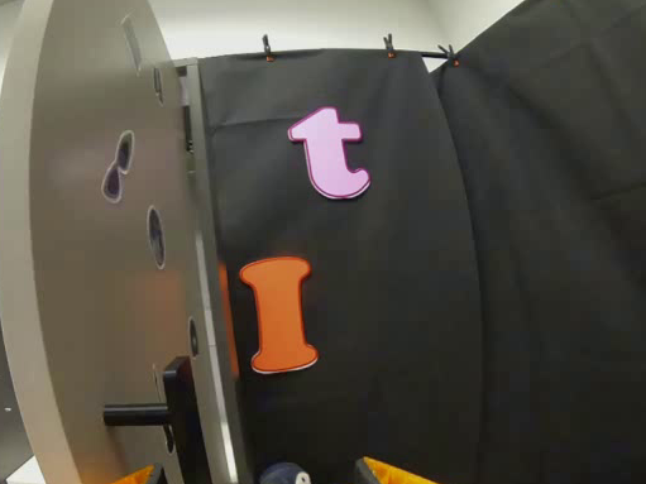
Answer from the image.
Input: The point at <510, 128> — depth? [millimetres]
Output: Roughly 953 mm from the viewpoint.
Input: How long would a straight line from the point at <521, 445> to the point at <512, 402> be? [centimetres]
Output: Somewhere around 13.8 cm.
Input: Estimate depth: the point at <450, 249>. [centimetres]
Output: Estimated at 104.9 cm.
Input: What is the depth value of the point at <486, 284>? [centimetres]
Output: It's 104.6 cm away.
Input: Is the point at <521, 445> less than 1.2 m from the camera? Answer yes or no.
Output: Yes
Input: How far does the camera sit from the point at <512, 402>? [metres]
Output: Maybe 0.925 m.
